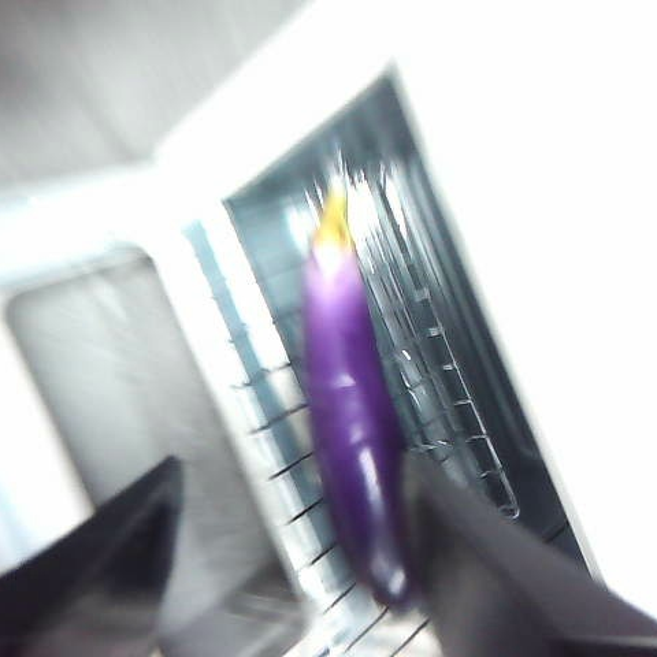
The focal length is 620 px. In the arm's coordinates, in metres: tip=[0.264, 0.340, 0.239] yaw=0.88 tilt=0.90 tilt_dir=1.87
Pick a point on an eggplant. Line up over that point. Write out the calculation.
Eggplant: at (356, 430)
Spot straight below the gripper: (24, 512)
Gap right in the image ≈ 0.108 m
Gap up in the image ≈ 0.035 m
Image right, in the arm's axes = (cos(yaw), sin(yaw)) = (cos(0.88), sin(0.88)) = (0.637, 0.771)
Image up, in the arm's axes = (-sin(yaw), cos(yaw)) = (-0.771, 0.637)
Move = gap right × image right + gap up × image up = 0.108 × (0.637, 0.771) + 0.035 × (-0.771, 0.637) = (0.042, 0.106) m
Goal = tip + move = (0.264, 0.340) + (0.042, 0.106) = (0.306, 0.446) m
Length of the move = √(0.042² + 0.106²) = 0.114 m
Lined up before the move (within 0.02 m)? 0.114 ≥ 0.02, so no
